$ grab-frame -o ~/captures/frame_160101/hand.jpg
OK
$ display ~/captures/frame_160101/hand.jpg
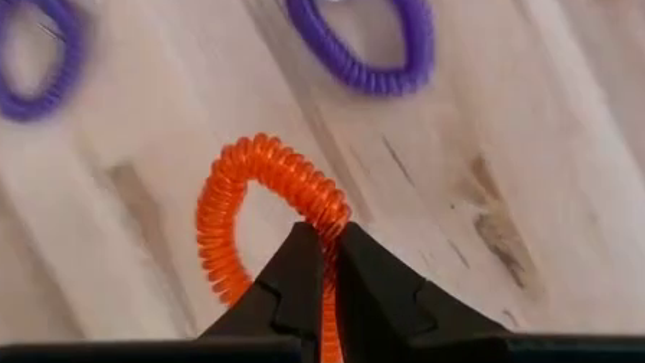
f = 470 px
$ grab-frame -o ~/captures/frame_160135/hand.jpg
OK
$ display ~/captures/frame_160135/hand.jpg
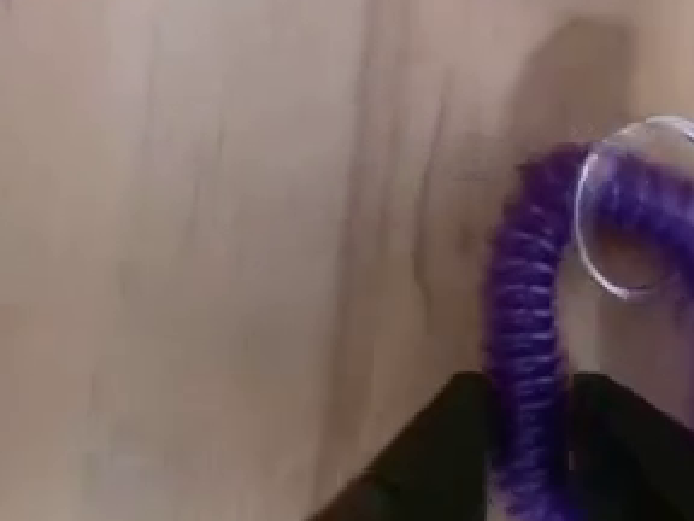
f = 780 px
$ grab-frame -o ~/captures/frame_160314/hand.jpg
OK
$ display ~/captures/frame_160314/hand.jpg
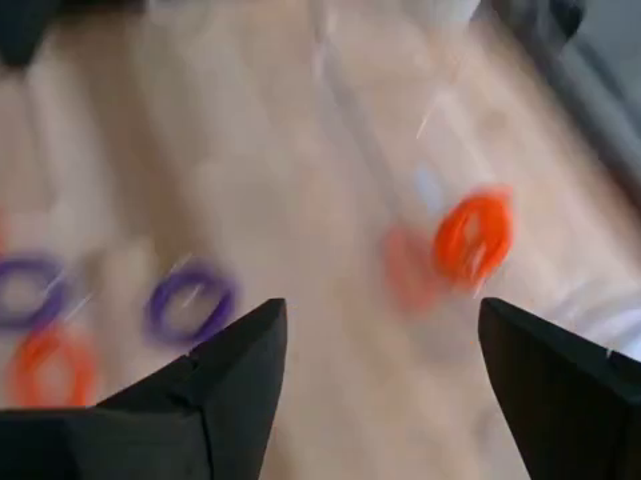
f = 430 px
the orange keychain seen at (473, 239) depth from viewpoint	30.1 centimeters
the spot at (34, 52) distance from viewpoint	33.7 centimeters
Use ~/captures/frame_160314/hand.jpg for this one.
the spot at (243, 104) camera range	34.9 centimeters
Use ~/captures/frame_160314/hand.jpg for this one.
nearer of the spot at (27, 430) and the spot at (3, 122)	The spot at (27, 430)
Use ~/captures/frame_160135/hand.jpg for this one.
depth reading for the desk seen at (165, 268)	11.6 centimeters
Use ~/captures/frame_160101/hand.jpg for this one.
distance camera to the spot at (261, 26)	17.1 centimeters
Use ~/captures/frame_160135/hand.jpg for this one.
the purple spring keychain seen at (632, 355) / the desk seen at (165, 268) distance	6.7 centimeters
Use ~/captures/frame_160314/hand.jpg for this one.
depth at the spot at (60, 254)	28.1 centimeters
